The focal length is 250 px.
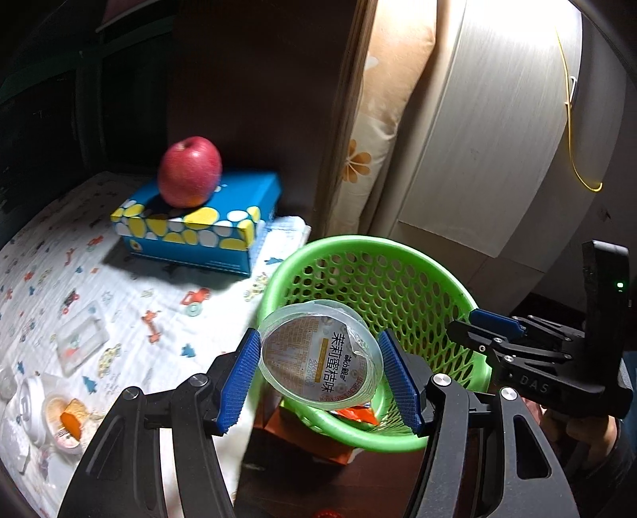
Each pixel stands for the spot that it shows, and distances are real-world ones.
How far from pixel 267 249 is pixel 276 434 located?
1.192 ft

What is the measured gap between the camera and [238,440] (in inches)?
6.97

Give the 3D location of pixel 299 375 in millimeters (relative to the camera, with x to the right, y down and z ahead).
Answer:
(-10, 55, 121)

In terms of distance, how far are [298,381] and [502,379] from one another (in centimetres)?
12.6

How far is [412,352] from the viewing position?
37.7 cm

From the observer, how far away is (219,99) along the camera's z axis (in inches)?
11.45

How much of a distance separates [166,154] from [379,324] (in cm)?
42.0

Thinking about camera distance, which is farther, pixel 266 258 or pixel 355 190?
pixel 355 190

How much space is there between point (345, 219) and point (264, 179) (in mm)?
476

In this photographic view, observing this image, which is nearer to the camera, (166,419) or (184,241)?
(166,419)

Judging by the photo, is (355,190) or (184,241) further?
(355,190)

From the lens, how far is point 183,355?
0.227 m

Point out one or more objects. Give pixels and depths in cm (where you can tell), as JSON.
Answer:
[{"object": "clear plastic cup", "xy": [320, 354]}, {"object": "blue tissue box", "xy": [198, 222], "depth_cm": 25.2}, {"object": "patterned sheet", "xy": [119, 279], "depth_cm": 27.9}, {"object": "green mesh basket", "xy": [358, 243]}, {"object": "red apple", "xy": [190, 177], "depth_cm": 23.4}]

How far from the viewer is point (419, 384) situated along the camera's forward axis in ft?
0.245

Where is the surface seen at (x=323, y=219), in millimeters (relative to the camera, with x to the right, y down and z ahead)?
(11, -99, 465)

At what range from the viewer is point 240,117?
0.311 metres

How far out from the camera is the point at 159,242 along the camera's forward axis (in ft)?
0.932

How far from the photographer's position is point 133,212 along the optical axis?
25.7cm
